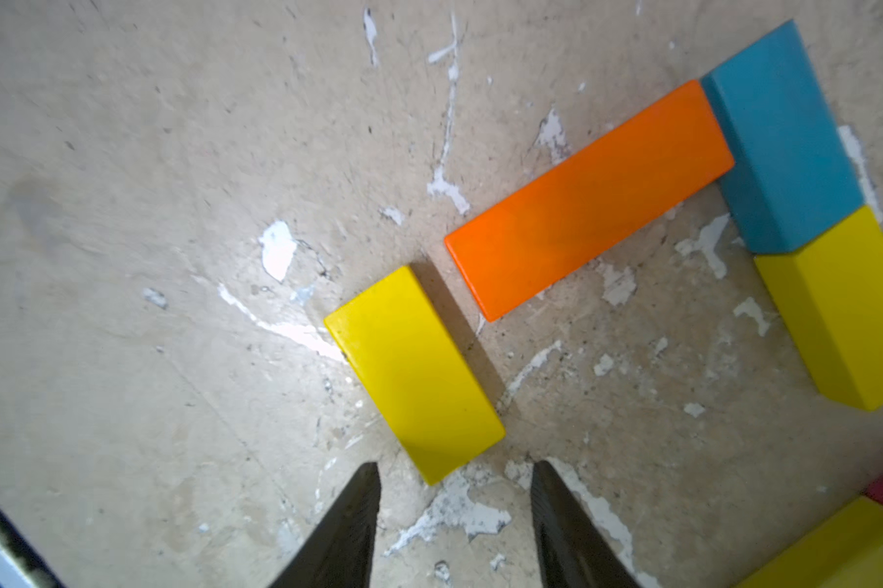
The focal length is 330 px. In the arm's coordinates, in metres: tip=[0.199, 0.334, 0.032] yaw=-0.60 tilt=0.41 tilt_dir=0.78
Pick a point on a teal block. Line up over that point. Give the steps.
Teal block: pixel (779, 142)
Where the gripper would land: (451, 461)
Error right in the image ≈ 0.100 m
Error up in the image ≈ 0.094 m
Image right, in the arm's axes = (cos(yaw), sin(yaw)) = (cos(-0.60), sin(-0.60)) = (0.825, -0.565)
Image up, in the arm's axes = (-sin(yaw), cos(yaw)) = (0.565, 0.825)
Move = error right * image right + error up * image up = 0.100 * (0.825, -0.565) + 0.094 * (0.565, 0.825) = (0.136, 0.021) m
New position = tip + move = (0.199, 0.334) + (0.136, 0.021) = (0.335, 0.355) m
Length of the move = sqrt(0.136^2 + 0.021^2) = 0.138 m
Lined up to begin with (within 0.02 m)? 0.138 >= 0.02, so no
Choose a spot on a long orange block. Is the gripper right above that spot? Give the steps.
Long orange block: pixel (591, 198)
Where the gripper would land: (451, 461)
Error right in the image ≈ 0.042 m
Error up in the image ≈ 0.077 m
Image right, in the arm's axes = (cos(yaw), sin(yaw)) = (cos(-0.60), sin(-0.60)) = (0.825, -0.565)
Image up, in the arm's axes = (-sin(yaw), cos(yaw)) = (0.565, 0.825)
Move = error right * image right + error up * image up = 0.042 * (0.825, -0.565) + 0.077 * (0.565, 0.825) = (0.078, 0.040) m
New position = tip + move = (0.199, 0.334) + (0.078, 0.040) = (0.277, 0.374) m
Length of the move = sqrt(0.078^2 + 0.040^2) = 0.088 m
Lined up (within 0.02 m)? 0.088 >= 0.02, so no
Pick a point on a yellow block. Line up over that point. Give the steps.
Yellow block: pixel (840, 305)
Where the gripper would land: (451, 461)
Error right in the image ≈ 0.127 m
Error up in the image ≈ 0.047 m
Image right, in the arm's axes = (cos(yaw), sin(yaw)) = (cos(-0.60), sin(-0.60)) = (0.825, -0.565)
Image up, in the arm's axes = (-sin(yaw), cos(yaw)) = (0.565, 0.825)
Move = error right * image right + error up * image up = 0.127 * (0.825, -0.565) + 0.047 * (0.565, 0.825) = (0.131, -0.033) m
New position = tip + move = (0.199, 0.334) + (0.131, -0.033) = (0.330, 0.301) m
Length of the move = sqrt(0.131^2 + (-0.033)^2) = 0.135 m
Lined up to begin with (within 0.02 m)? 0.135 >= 0.02, so no
